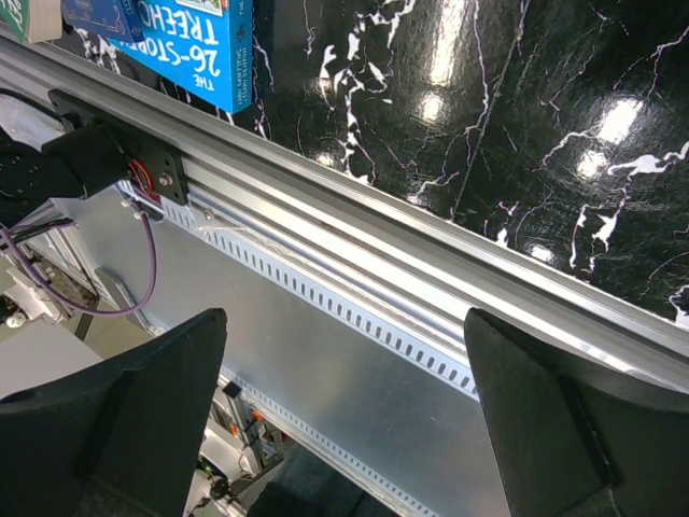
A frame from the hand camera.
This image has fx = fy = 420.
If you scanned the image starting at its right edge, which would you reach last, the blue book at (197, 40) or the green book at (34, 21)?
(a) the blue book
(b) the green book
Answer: b
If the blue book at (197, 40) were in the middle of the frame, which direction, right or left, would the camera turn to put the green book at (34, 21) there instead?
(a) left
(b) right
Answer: a
